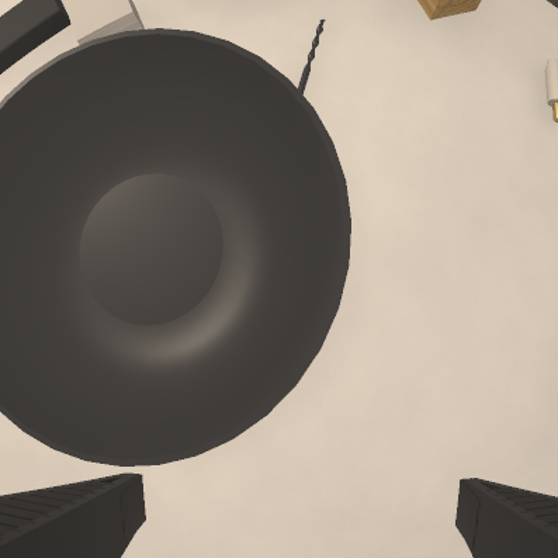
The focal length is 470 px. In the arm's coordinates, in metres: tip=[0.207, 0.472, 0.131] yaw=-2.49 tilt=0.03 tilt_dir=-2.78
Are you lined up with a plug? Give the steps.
Plug: pixel (555, 87)
Where the gripper would land: (299, 424)
Offset right in the picture ≈ 0.134 m
Offset up in the picture ≈ 0.172 m
Picture right, in the arm's axes = (cos(yaw), sin(yaw)) = (cos(-2.49), sin(-2.49)) = (-0.795, -0.606)
Picture up, in the arm's axes = (-sin(yaw), cos(yaw)) = (0.606, -0.795)
Move = offset right × picture right + offset up × picture up = 0.134 × (-0.795, -0.606) + 0.172 × (0.606, -0.795) = (-0.002, -0.218) m
New position = tip + move = (0.207, 0.472) + (-0.002, -0.218) = (0.205, 0.254) m
Length of the move = √((-0.002)² + (-0.218)²) = 0.218 m
Lined up (within 0.02 m)? 0.218 ≥ 0.02, so no
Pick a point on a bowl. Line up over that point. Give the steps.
Bowl: pixel (145, 246)
Where the gripper would land: (299, 424)
Offset right in the picture ≈ -0.072 m
Offset up in the picture ≈ 0.082 m
Picture right, in the arm's axes = (cos(yaw), sin(yaw)) = (cos(-2.49), sin(-2.49)) = (-0.795, -0.606)
Picture up, in the arm's axes = (-sin(yaw), cos(yaw)) = (0.606, -0.795)
Move = offset right × picture right + offset up × picture up = -0.072 × (-0.795, -0.606) + 0.082 × (0.606, -0.795) = (0.107, -0.022) m
New position = tip + move = (0.207, 0.472) + (0.107, -0.022) = (0.314, 0.450) m
Length of the move = √(0.107² + (-0.022)²) = 0.109 m
Lined up before moving (within 0.02 m)? 0.109 ≥ 0.02, so no
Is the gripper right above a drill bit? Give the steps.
Drill bit: pixel (309, 58)
Where the gripper would land: (299, 424)
Offset right in the picture ≈ 0.004 m
Offset up in the picture ≈ 0.179 m
Picture right, in the arm's axes = (cos(yaw), sin(yaw)) = (cos(-2.49), sin(-2.49)) = (-0.795, -0.606)
Picture up, in the arm's axes = (-sin(yaw), cos(yaw)) = (0.606, -0.795)
Move = offset right × picture right + offset up × picture up = 0.004 × (-0.795, -0.606) + 0.179 × (0.606, -0.795) = (0.105, -0.145) m
New position = tip + move = (0.207, 0.472) + (0.105, -0.145) = (0.312, 0.327) m
Length of the move = √(0.105² + (-0.145)²) = 0.179 m
Lined up (within 0.02 m)? 0.179 ≥ 0.02, so no
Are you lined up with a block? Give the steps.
Block: pixel (101, 14)
Where the gripper would land: (299, 424)
Offset right in the picture ≈ -0.096 m
Offset up in the picture ≈ 0.197 m
Picture right, in the arm's axes = (cos(yaw), sin(yaw)) = (cos(-2.49), sin(-2.49)) = (-0.795, -0.606)
Picture up, in the arm's axes = (-sin(yaw), cos(yaw)) = (0.606, -0.795)
Move = offset right × picture right + offset up × picture up = -0.096 × (-0.795, -0.606) + 0.197 × (0.606, -0.795) = (0.196, -0.098) m
New position = tip + move = (0.207, 0.472) + (0.196, -0.098) = (0.403, 0.374) m
Length of the move = √(0.196² + (-0.098)²) = 0.219 m
Lined up (within 0.02 m)? 0.219 ≥ 0.02, so no
